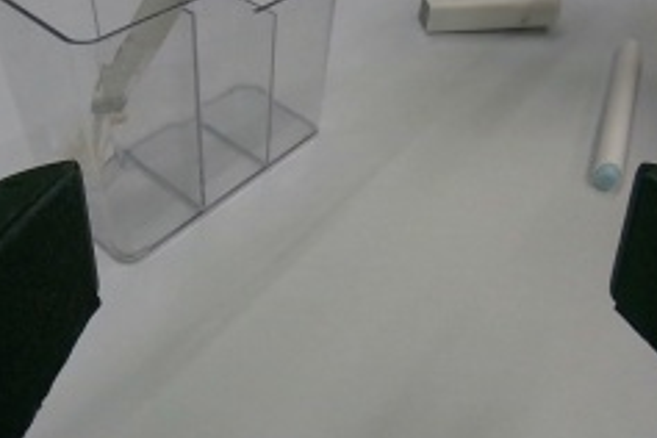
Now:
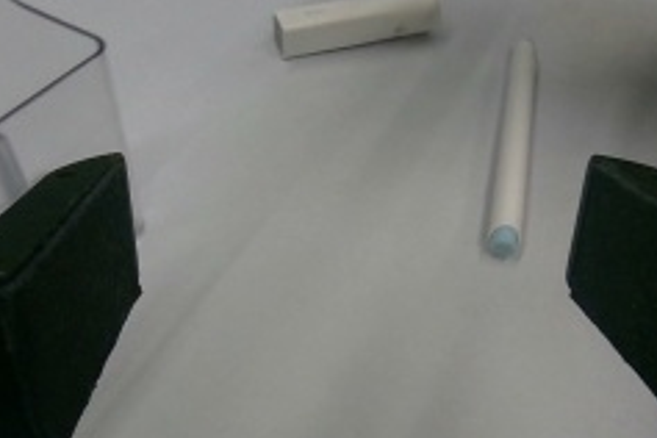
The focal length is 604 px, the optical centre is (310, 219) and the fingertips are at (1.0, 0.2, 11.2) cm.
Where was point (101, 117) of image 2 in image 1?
[323, 25]
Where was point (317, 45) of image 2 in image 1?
[454, 25]
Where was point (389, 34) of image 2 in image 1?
[515, 24]
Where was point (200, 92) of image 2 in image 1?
[359, 48]
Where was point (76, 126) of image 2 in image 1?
[309, 26]
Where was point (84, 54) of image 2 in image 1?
out of view
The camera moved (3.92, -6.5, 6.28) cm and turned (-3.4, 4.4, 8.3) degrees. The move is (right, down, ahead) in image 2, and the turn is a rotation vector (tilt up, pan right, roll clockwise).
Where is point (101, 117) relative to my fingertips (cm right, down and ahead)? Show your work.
Same point in image 1: (323, 25)
Lens distortion: small
Without the rotation = (323, 25) rotated by (3.4, -4.4, -8.3) degrees = (245, -12)
Parallax in x = 245 − 101 = 144 px
Pixels from centre = 245 − 310 = -65 px
Depth = (focal length × move right − pixels from centre × move ahead) / parallax = (604 × 3.92 − (-65) × 6.28) / 144 = (2367.68 − (-408.2)) / 144 = 2775.88 / 144 = 19.3 cm
Right of the camera = (x − centre x) × depth / focal length = (101 − 310) × 19.3 / 604 = -6.7 cm
Down from the camera = (y − centre y) × depth / focal length = (117 − 219) × 19.3 / 604 = -3.3 cm
Offset = (right, down, depth) − fingertips = (-6.7, -3.3, 19.3) − (1.0, 0.2, 11.2) = (-7.7, -3.5, 8.1) cm
If I closed now, would that point be between the fingertips? no
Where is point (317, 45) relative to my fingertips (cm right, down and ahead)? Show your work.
Same point in image 1: (454, 25)
Lens distortion: small
Without the rotation = (454, 25) rotated by (3.4, -4.4, -8.3) degrees = (376, -28)
Parallax in y = -28 − 45 = -73 px
Pixels from centre = -28 − 219 = -247 px
Depth = (focal length × move down − pixels from centre × move ahead) / parallax = (604 × (-6.5) − (-247) × 6.28) / (-73) = (-3926 − (-1551.16)) / (-73) = -2374.84 / (-73) = 32.5 cm
Right of the camera = (x − centre x) × depth / focal length = (317 − 310) × 32.5 / 604 = 0.4 cm
Down from the camera = (y − centre y) × depth / focal length = (45 − 219) × 32.5 / 604 = -9.4 cm
Offset = (right, down, depth) − fingertips = (0.4, -9.4, 32.5) − (1.0, 0.2, 11.2) = (-0.6, -9.6, 21.3) cm
If I closed now, would that point be between the fingertips? no
